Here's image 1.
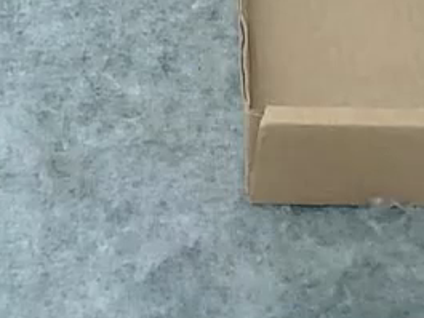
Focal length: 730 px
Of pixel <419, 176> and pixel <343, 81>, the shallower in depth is pixel <419, 176>.
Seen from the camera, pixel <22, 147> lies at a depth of 223 millimeters.
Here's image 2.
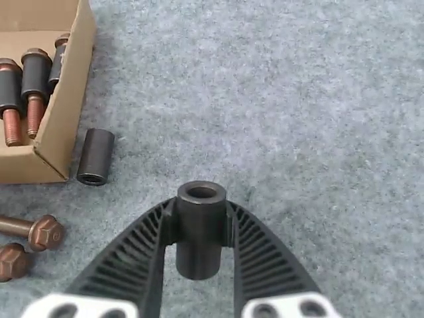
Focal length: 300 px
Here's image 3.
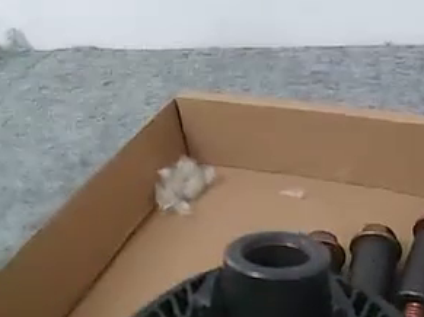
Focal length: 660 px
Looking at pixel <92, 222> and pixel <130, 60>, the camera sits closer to pixel <92, 222>.
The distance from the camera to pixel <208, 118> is 343 millimeters.
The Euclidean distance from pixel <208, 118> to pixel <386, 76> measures 127 millimeters.
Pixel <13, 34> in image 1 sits 247 millimeters from the camera.
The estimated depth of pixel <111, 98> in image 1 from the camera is 235 millimeters.
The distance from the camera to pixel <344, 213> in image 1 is 216 millimeters.
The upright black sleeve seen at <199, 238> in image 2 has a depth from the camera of 121 millimeters.
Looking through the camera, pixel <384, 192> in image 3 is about 312 millimeters away.
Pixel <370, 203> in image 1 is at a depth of 216 millimeters.
